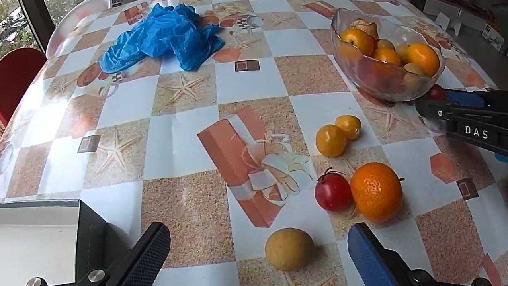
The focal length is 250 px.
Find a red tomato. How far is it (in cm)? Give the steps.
Location: (332, 191)
Opposite edges: (320, 206), (346, 179)
Size in the image = sqrt((346 - 320)^2 + (206 - 179)^2) = 37 px
Actual size: about 2.3 cm
Distance from the camera = focal length * actual size / size in the image = 250 * 2.3 / 37 = 15.5 cm
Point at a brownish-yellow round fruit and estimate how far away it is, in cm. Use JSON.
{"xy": [288, 247], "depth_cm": 12.0}
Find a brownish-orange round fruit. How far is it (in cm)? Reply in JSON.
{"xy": [376, 189], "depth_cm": 12.7}
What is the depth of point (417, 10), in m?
0.358
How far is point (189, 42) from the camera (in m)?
0.232
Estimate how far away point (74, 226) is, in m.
0.142
